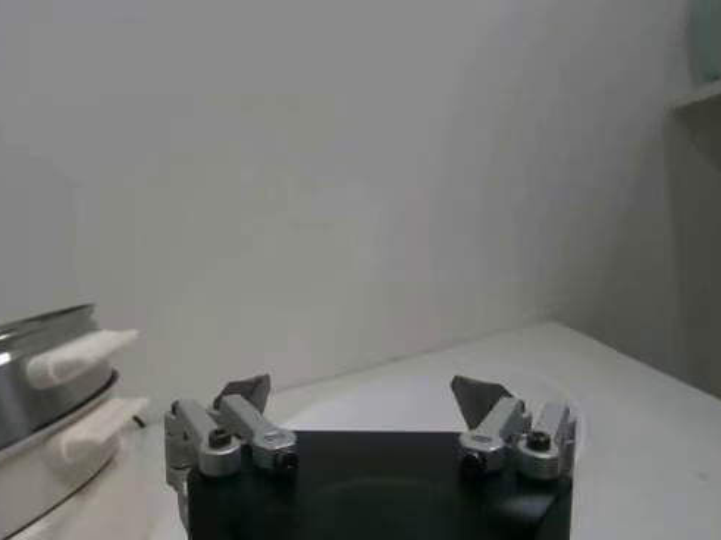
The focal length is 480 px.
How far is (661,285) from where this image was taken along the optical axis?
30.85 inches

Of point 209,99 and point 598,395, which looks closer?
point 598,395

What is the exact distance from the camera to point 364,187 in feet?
2.381

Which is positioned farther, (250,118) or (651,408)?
(250,118)

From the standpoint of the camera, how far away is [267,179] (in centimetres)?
71.3

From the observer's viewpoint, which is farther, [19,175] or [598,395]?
[19,175]

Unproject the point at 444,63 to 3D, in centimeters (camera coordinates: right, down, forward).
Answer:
(12.2, -30.2, 71.0)

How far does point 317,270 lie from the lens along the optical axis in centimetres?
73.7

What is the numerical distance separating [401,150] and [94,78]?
1.504 feet

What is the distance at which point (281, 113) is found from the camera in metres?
0.702

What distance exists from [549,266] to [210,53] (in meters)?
0.603

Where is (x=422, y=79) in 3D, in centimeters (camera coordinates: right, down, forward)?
(9.0, -27.9, 71.1)

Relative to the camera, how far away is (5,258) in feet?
2.304

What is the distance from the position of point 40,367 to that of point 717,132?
3.050 feet

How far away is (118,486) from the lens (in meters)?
0.396

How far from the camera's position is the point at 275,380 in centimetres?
75.5

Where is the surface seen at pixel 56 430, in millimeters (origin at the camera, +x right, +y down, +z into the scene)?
(-225, 119, 343)

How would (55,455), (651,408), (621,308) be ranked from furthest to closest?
(621,308) → (651,408) → (55,455)

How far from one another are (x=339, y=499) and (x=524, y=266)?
2.258ft

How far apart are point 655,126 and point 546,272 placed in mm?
273

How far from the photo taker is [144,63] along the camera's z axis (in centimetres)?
67.8

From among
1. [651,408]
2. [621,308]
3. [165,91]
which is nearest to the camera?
[651,408]

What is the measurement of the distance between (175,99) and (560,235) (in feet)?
2.021
